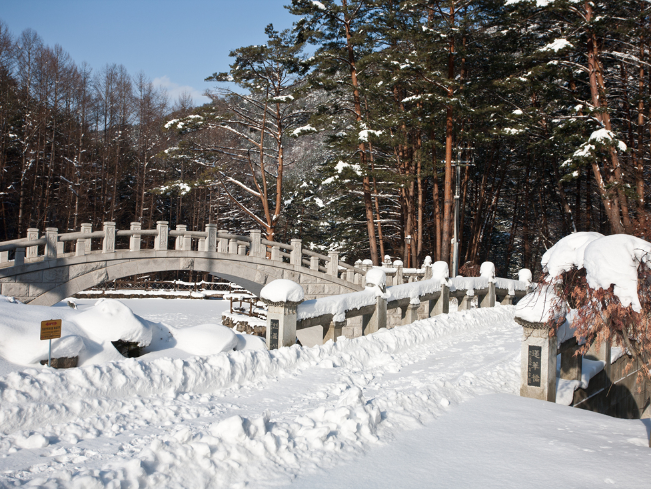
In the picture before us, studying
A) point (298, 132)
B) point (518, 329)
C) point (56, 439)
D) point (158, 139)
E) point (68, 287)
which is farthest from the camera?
point (158, 139)

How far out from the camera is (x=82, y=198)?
98.5 feet

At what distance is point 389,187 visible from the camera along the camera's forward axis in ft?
83.3

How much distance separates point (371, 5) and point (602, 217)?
19.0 meters

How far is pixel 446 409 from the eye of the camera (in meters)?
6.39

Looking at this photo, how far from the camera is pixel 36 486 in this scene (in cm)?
374

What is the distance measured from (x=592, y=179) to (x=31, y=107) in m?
33.1

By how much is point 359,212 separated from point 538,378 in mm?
25826

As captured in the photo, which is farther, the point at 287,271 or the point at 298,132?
the point at 298,132

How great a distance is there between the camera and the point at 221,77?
2351 centimetres

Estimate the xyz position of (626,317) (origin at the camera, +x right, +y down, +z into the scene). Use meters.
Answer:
(3.12, 0.76, 5.04)

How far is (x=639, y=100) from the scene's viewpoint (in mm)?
18044

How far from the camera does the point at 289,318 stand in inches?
343

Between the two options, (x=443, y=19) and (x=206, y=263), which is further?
(x=443, y=19)

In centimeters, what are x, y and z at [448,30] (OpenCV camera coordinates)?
(507, -879, 2022)

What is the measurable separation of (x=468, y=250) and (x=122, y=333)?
2469 cm

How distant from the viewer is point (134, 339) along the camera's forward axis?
7.82 meters

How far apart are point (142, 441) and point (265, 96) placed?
22.3 meters

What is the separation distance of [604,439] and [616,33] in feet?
65.6

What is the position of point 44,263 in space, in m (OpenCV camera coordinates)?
(-8.71, 0.58, 15.67)

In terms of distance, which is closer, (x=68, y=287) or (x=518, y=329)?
(x=518, y=329)

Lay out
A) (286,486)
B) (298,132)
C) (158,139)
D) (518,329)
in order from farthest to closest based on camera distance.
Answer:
(158,139) > (298,132) > (518,329) > (286,486)

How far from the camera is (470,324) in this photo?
1332 cm
